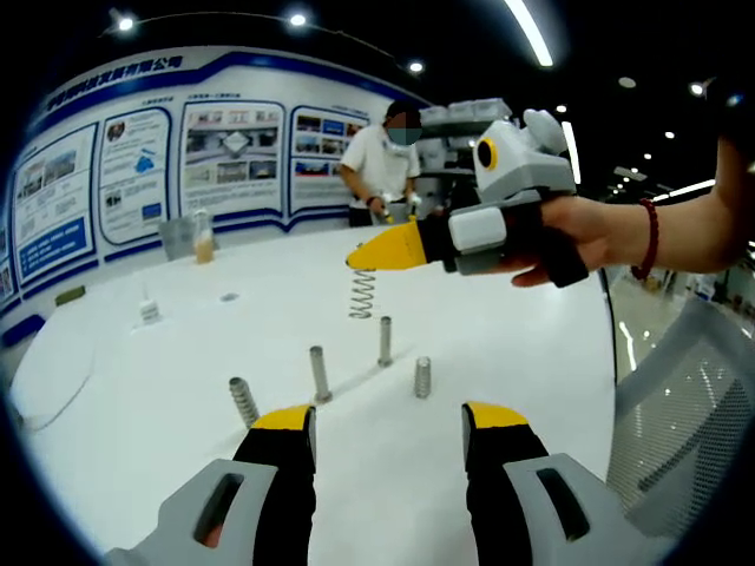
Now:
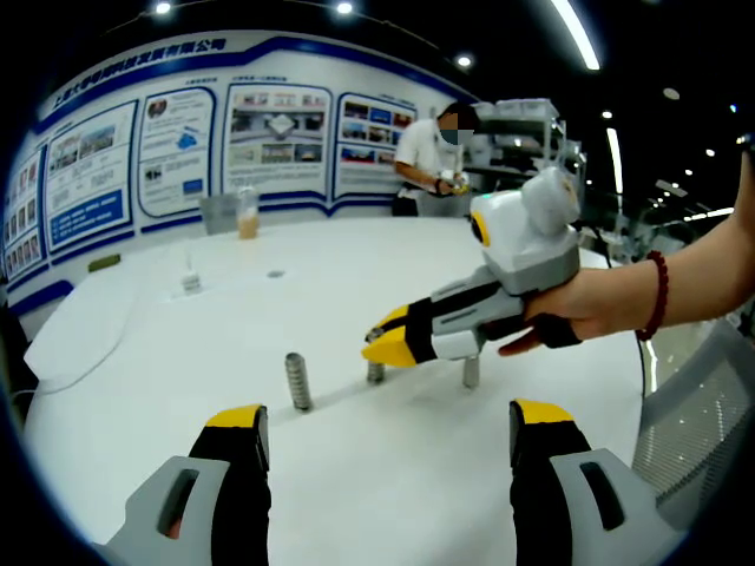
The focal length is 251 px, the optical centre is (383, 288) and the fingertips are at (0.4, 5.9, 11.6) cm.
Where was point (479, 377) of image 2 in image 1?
[430, 385]
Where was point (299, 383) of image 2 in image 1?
[246, 406]
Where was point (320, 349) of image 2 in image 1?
[273, 369]
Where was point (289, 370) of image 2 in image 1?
[235, 395]
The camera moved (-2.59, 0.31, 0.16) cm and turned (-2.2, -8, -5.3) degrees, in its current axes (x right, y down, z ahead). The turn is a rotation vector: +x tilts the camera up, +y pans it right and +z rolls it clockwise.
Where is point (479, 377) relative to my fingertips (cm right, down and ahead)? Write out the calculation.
In image 1: (430, 385)
Lens distortion: too large to triangulate
Estimated depth ≈ 23.9 cm
Right of the camera ≈ 10.1 cm
Down from the camera ≈ 9.3 cm
Offset = (right, down, depth) - fingertips = (10.1, 9.3, 23.9) - (0.4, 5.9, 11.6) = (9.7, 3.4, 12.3) cm
Between the fingers? no
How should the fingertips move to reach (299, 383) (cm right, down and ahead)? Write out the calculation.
In image 1: (246, 406)
Lens distortion: too large to triangulate
Estimated depth ≈ 17.5 cm
Right of the camera ≈ -6.5 cm
Down from the camera ≈ 7.3 cm
Offset = (right, down, depth) - fingertips = (-6.5, 7.3, 17.5) - (0.4, 5.9, 11.6) = (-6.9, 1.4, 5.9) cm
Between the fingers? no
